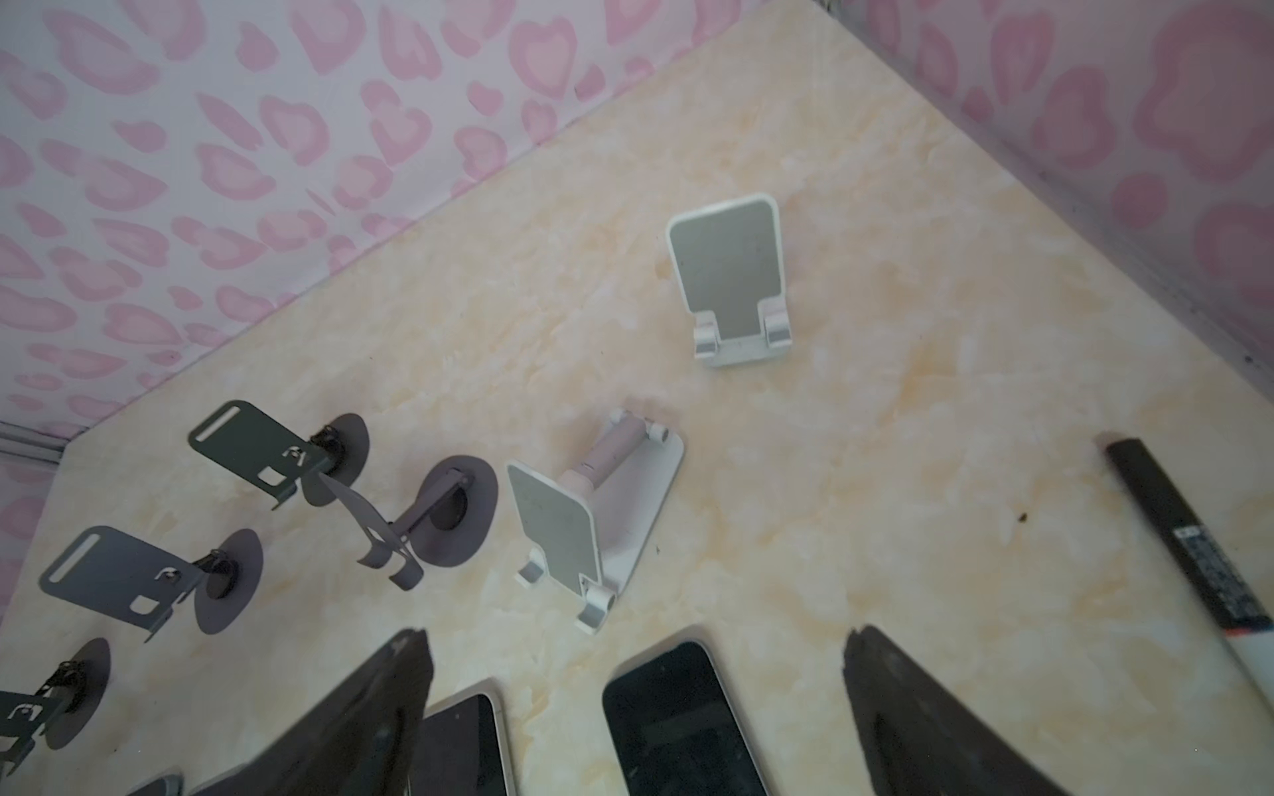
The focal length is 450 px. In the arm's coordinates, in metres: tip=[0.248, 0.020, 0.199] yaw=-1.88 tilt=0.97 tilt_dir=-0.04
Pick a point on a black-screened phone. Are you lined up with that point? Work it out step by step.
Black-screened phone: at (669, 717)
Spot straight below the gripper: (749, 639)
Offset right in the picture ≈ -0.048 m
Offset up in the picture ≈ -0.037 m
Picture right, in the arm's axes = (cos(yaw), sin(yaw)) = (cos(-1.88), sin(-1.88)) = (-0.304, -0.953)
Picture up, in the arm's axes = (-sin(yaw), cos(yaw)) = (0.953, -0.304)
Move = offset right · picture right + offset up · picture up = -0.048 · (-0.304, -0.953) + (-0.037) · (0.953, -0.304) = (-0.021, 0.057) m
Goal = tip + move = (0.248, 0.020) + (-0.021, 0.057) = (0.227, 0.077) m
Distance to move = √((-0.021)² + 0.057²) = 0.061 m
Lined up (within 0.02 m)? 0.061 ≥ 0.02, so no
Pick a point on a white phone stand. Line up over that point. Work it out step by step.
White phone stand: at (586, 515)
Spot straight below the gripper: (749, 639)
Offset right in the picture ≈ -0.064 m
Offset up in the picture ≈ 0.054 m
Picture right, in the arm's axes = (cos(yaw), sin(yaw)) = (cos(-1.88), sin(-1.88)) = (-0.304, -0.953)
Picture up, in the arm's axes = (-sin(yaw), cos(yaw)) = (0.953, -0.304)
Move = offset right · picture right + offset up · picture up = -0.064 · (-0.304, -0.953) + 0.054 · (0.953, -0.304) = (0.071, 0.045) m
Goal = tip + move = (0.248, 0.020) + (0.071, 0.045) = (0.319, 0.065) m
Distance to move = √(0.071² + 0.045²) = 0.084 m
Lined up already (within 0.02 m)? 0.084 ≥ 0.02, so no
